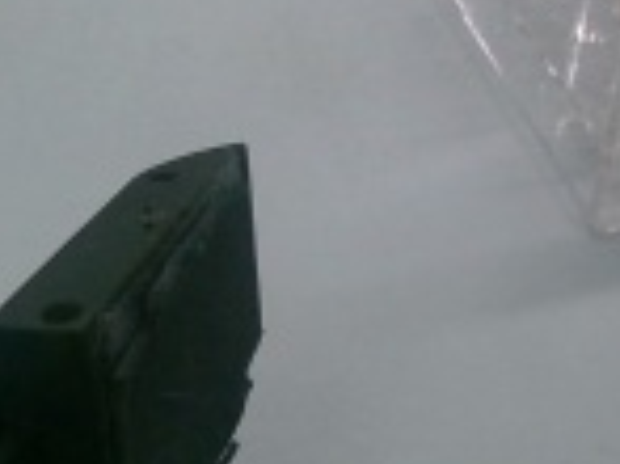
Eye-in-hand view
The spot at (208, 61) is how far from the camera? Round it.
The spot at (208, 61) lies at roughly 31cm from the camera.

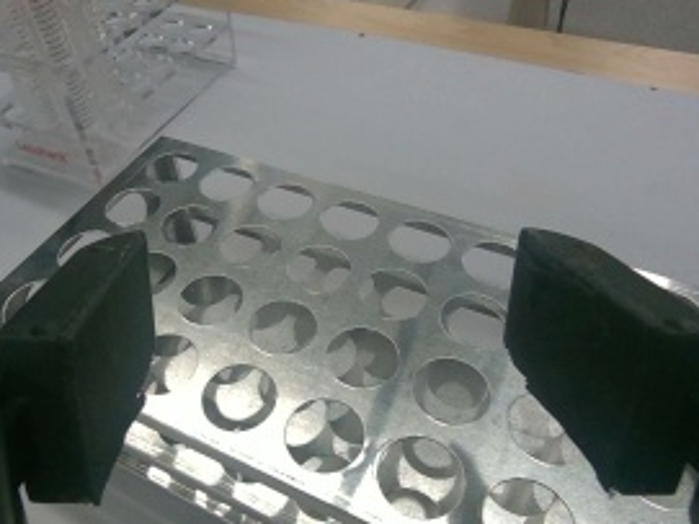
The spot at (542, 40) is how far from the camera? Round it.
The spot at (542, 40) lies at roughly 47cm from the camera.

